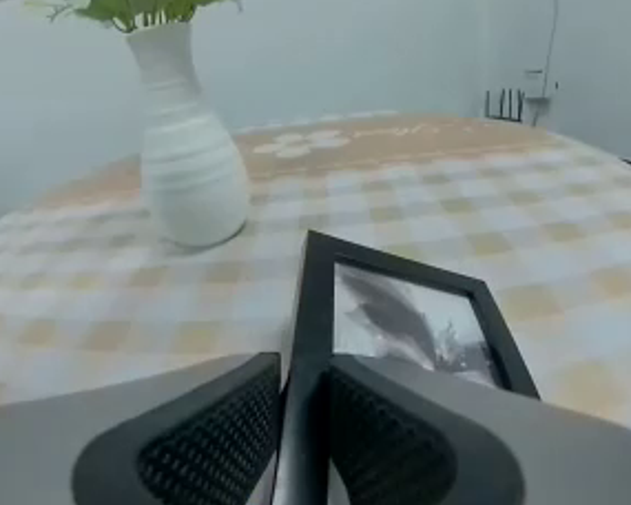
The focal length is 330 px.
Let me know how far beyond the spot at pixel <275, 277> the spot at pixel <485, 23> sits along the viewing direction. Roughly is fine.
133cm
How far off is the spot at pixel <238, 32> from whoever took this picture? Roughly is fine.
106cm
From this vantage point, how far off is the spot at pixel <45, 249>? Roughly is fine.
35cm
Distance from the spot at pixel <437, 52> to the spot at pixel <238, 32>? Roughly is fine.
109cm
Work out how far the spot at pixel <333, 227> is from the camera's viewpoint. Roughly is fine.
31cm
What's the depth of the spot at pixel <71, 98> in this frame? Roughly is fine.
90cm
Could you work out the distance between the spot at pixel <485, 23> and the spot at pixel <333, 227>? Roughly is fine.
210cm
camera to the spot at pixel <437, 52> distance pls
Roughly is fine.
153cm
